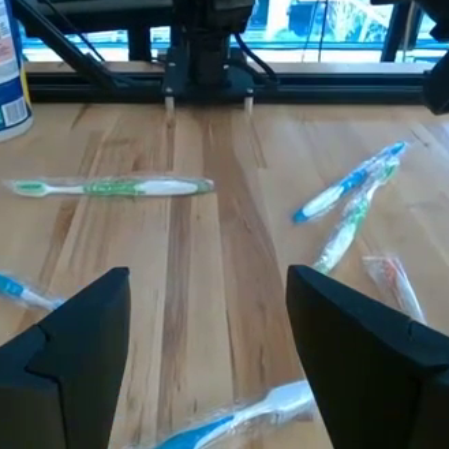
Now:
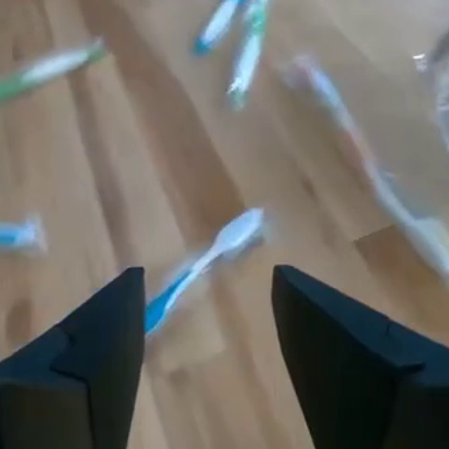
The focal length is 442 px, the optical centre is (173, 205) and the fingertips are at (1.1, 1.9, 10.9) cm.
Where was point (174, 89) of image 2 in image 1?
[263, 243]
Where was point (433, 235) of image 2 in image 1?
out of view
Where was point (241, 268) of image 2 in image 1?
[281, 437]
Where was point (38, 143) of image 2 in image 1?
[127, 243]
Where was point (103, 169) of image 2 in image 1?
[176, 286]
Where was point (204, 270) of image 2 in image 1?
[244, 423]
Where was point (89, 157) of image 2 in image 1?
[168, 271]
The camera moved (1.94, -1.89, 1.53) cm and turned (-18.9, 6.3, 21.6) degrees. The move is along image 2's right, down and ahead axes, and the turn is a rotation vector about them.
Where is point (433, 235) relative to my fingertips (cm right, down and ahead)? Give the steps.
In image 1: out of view, so can't triangulate
Depth by eye ~ 23.1 cm
Right of the camera = (x - centre x) * depth / focal length = (433 - 173) * 23.1 / 442 = 13.6 cm
Down from the camera = (y - centre y) * depth / focal length = (235 - 205) * 23.1 / 442 = 1.6 cm
From the fingertips = (right, down, depth) - fingertips = (13.6, 1.6, 23.1) - (1.1, 1.9, 10.9) = (12.5, -0.3, 12.2) cm
Between the fingers? no
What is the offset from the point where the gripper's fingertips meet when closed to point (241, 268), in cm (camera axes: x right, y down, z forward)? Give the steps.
In image 1: (281, 437)
Lens distortion: small
With the camera's turn undone = (281, 437) rotated by (18.9, -6.3, -21.6) degrees = (267, 233)
Shift in y = 233 - 268 = -35 px
Pixels from centre = 233 - 205 = 28 px
Depth = (focal length * move down - pixels from centre * move ahead) / shift = (442 * (-1.89) - 28 * 1.53) / (-35) = (-835.38 - 42.84) / (-35) = -878.22 / (-35) = 25.1 cm
Right of the camera = (x - centre x) * depth / focal length = (241 - 173) * 25.1 / 442 = 3.9 cm
Down from the camera = (y - centre y) * depth / focal length = (268 - 205) * 25.1 / 442 = 3.6 cm
From the fingertips = (right, down, depth) - fingertips = (3.9, 3.6, 25.1) - (1.1, 1.9, 10.9) = (2.8, 1.7, 14.2) cm
Between the fingers? no
